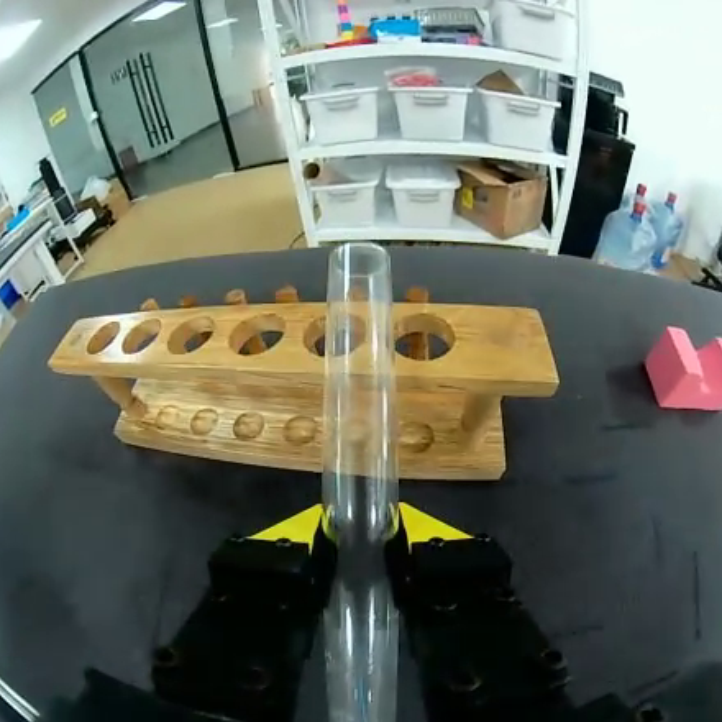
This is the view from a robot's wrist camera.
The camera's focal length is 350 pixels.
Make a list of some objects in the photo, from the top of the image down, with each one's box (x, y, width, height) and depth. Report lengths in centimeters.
1. white plastic bin: [389, 85, 84, 56], 96.2 cm
2. white plastic bin: [302, 87, 77, 57], 100.6 cm
3. white plastic bin: [478, 87, 82, 64], 92.1 cm
4. white storage shelf: [299, 115, 267, 52], 107.6 cm
5. white plastic bin: [312, 159, 70, 67], 130.2 cm
6. brown cardboard box: [455, 161, 91, 79], 118.2 cm
7. white plastic bin: [386, 161, 75, 67], 125.5 cm
8. brown cardboard box: [102, 179, 29, 41], 253.9 cm
9. large plastic water bottle: [594, 200, 62, 71], 108.1 cm
10. wooden test tube rack: [49, 287, 509, 194], 11.8 cm

